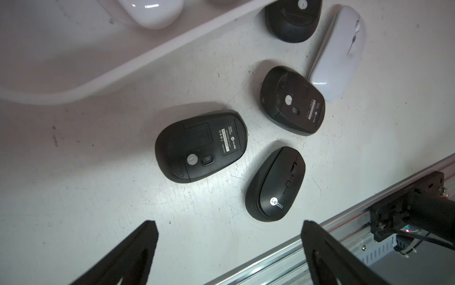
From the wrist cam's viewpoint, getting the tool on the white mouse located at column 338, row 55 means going up.
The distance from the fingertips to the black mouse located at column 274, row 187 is 108mm.
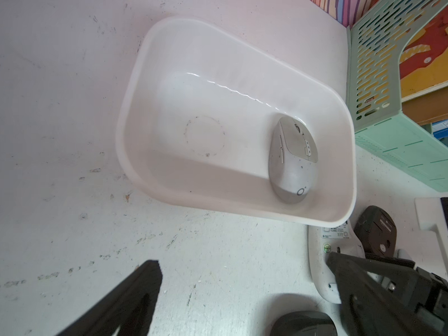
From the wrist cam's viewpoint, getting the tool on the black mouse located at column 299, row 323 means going down.
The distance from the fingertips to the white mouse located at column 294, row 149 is 159mm.
